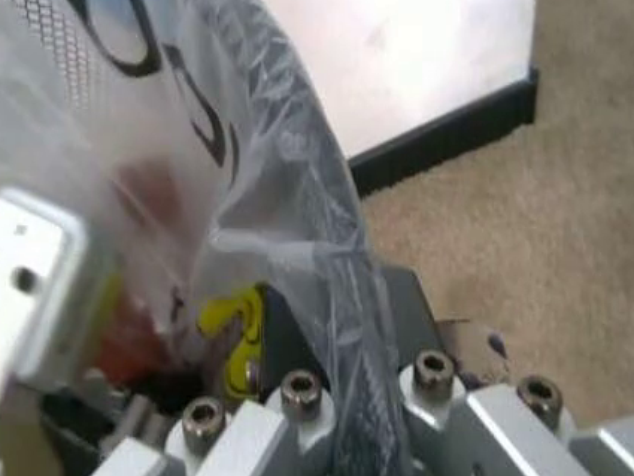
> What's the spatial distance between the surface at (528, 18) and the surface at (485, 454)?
Around 55.7 cm.
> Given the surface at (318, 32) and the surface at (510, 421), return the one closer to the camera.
The surface at (510, 421).
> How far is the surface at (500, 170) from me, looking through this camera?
Around 60.2 cm.
